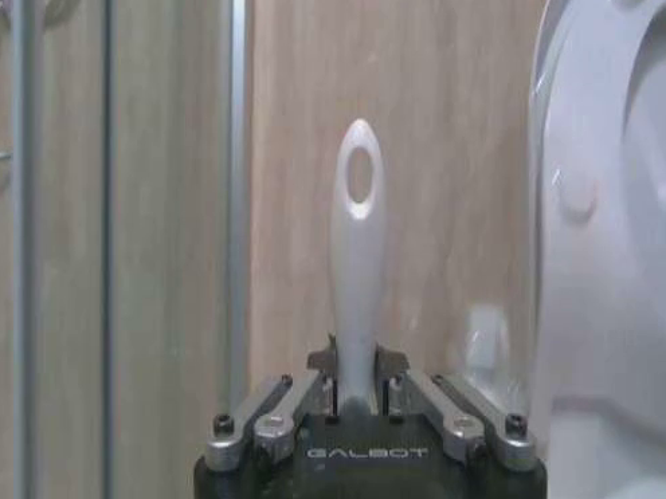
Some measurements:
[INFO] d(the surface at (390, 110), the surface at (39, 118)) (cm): 56.0
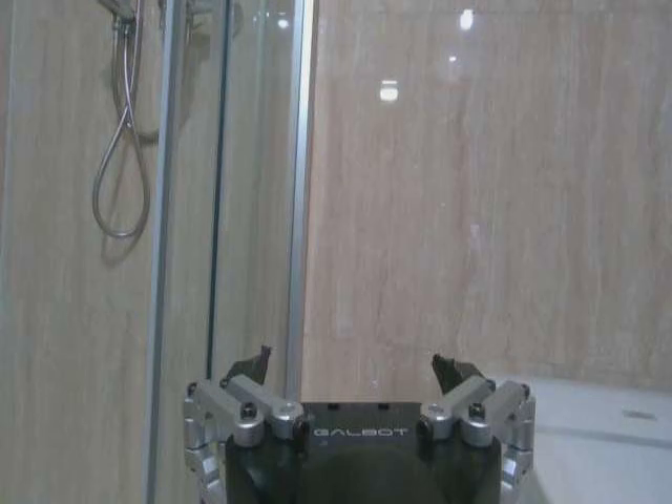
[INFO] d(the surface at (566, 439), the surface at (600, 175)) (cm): 51.7
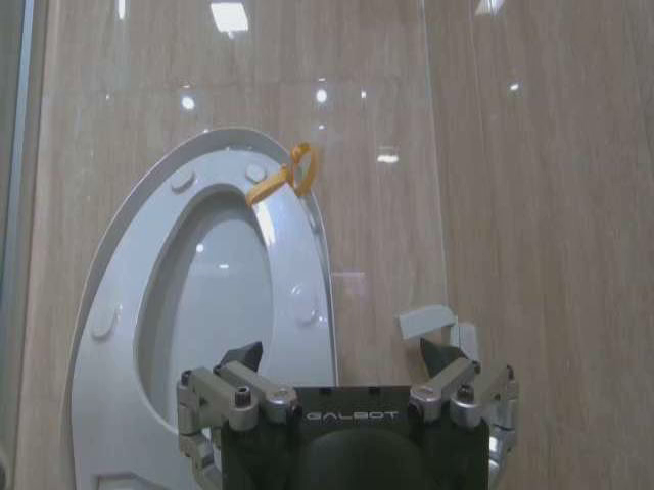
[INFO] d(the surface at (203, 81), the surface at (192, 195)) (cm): 45.3
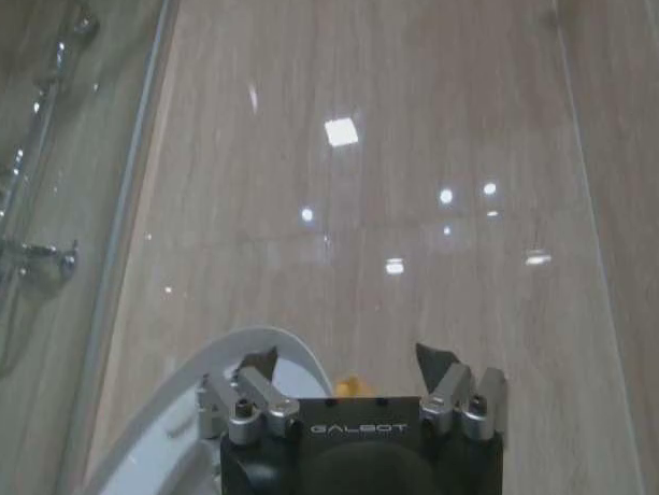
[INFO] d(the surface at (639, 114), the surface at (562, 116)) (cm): 22.4
